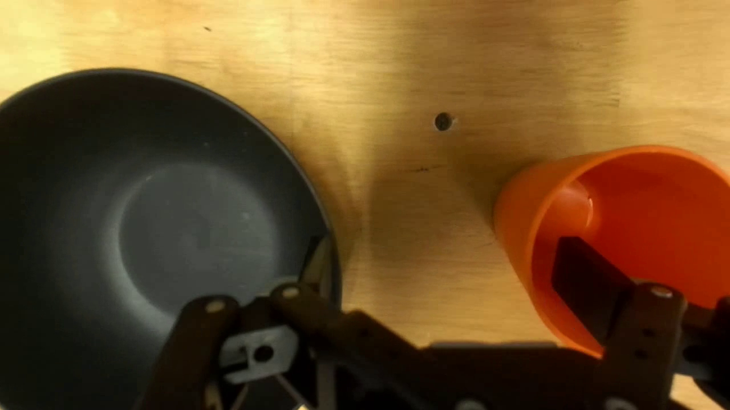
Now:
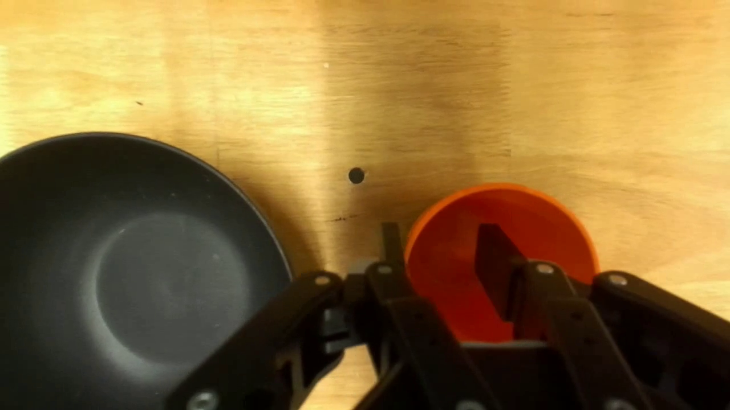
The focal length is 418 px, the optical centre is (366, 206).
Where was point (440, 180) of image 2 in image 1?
[536, 130]
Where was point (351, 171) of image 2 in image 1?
[438, 116]
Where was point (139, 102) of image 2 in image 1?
[207, 28]
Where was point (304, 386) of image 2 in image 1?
on the gripper
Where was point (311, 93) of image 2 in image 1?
[399, 24]
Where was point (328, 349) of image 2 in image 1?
on the gripper
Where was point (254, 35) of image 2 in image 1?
out of view
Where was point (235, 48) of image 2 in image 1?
out of view
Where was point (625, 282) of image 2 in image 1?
on the gripper
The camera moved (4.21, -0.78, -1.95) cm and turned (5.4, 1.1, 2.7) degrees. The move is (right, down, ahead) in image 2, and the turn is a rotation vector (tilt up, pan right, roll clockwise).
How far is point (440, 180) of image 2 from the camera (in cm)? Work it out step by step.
Same point in image 1: (536, 130)
Lens distortion: small
Corrected for the turn = (536, 130) rotated by (-5.4, -1.1, -2.7) degrees = (522, 163)
Parallax in x = 522 - 440 = 82 px
Pixels from centre = 522 - 366 = 156 px
Depth = (focal length · move right - pixels from centre · move ahead) / parallax = (418 · 4.21 - 156 · (-1.95)) / 82 = (1759.78 - (-304.2)) / 82 = 2063.98 / 82 = 25.2 cm
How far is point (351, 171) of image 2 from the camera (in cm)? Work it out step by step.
Same point in image 1: (438, 116)
Lens distortion: small
Corrected for the turn = (438, 116) rotated by (-5.4, -1.1, -2.7) degrees = (425, 154)
Parallax in x = 425 - 351 = 74 px
Pixels from centre = 425 - 366 = 59 px
Depth = (focal length · move right - pixels from centre · move ahead) / parallax = (418 · 4.21 - 59 · (-1.95)) / 74 = (1759.78 - (-115.05)) / 74 = 1874.83 / 74 = 25.3 cm
